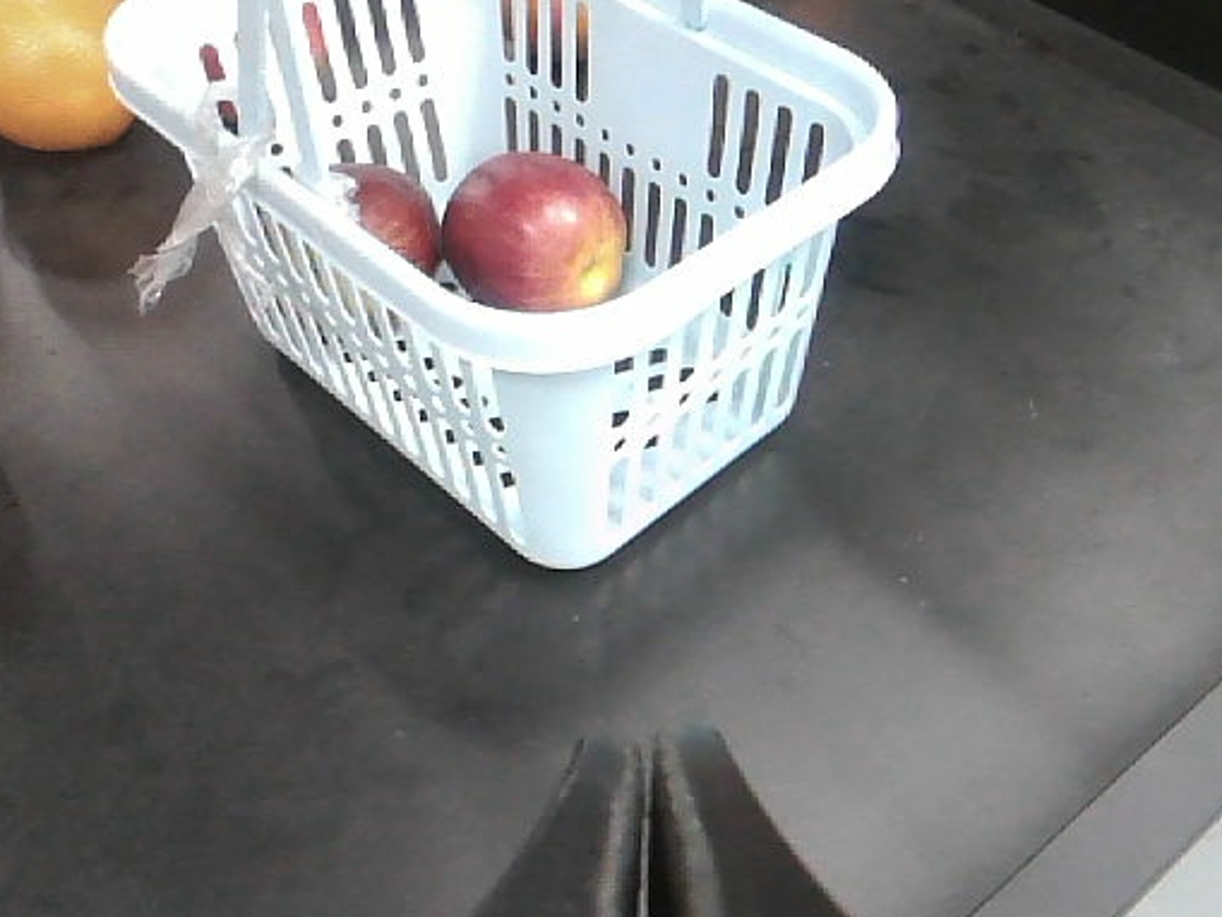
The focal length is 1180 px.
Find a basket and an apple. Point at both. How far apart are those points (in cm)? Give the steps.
Basket: pixel (714, 325), depth ~ 40.7 cm
Apple: pixel (534, 231), depth ~ 50.5 cm
Gap in the image plane ~ 9.0 cm
Depth gap = 50.5 - 40.7 = 9.8 cm
Total distance = sqrt(gap in the image plane**2 + depth gap**2) = sqrt(9.0**2 + 9.8**2) = 13.3 cm
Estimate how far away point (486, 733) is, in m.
0.420
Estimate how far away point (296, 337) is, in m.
0.497
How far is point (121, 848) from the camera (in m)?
0.391
